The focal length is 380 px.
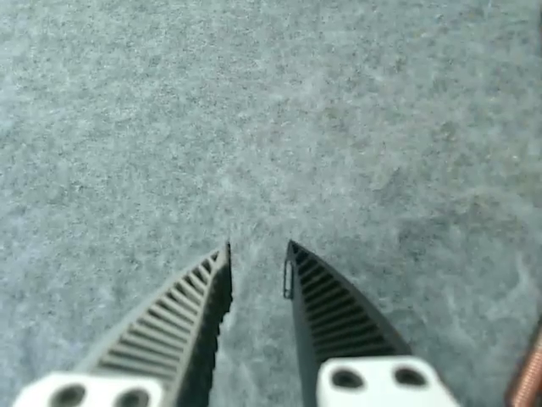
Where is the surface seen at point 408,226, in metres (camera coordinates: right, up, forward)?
(0.069, -0.011, 0.191)

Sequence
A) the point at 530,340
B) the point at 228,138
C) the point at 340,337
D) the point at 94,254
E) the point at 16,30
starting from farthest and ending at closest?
the point at 16,30 > the point at 228,138 > the point at 94,254 > the point at 530,340 > the point at 340,337

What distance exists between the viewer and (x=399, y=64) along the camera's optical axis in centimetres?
23.2

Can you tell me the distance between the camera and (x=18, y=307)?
187 mm

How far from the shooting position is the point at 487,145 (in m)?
0.207

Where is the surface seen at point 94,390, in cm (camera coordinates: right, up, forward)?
(-3.2, -3.4, 6.9)

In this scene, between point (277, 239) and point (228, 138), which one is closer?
point (277, 239)

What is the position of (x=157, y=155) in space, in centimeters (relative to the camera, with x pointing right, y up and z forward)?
(-6.3, 2.8, 21.7)

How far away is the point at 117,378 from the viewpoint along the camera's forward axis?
7.2 centimetres

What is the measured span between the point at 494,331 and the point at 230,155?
154 mm

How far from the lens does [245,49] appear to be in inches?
9.64

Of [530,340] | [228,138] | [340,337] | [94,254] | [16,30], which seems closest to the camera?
[340,337]

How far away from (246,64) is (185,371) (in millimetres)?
203

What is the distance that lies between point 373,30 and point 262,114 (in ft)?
0.308

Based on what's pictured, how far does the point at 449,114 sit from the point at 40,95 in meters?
0.247

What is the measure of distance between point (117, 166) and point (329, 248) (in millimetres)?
126

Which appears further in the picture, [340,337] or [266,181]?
[266,181]

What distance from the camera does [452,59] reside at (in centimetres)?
23.2

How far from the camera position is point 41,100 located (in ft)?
0.784

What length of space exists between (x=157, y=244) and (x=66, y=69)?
0.140m

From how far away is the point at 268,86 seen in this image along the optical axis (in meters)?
0.232

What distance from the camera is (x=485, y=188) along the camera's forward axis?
197 millimetres

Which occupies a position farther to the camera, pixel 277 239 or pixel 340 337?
pixel 277 239
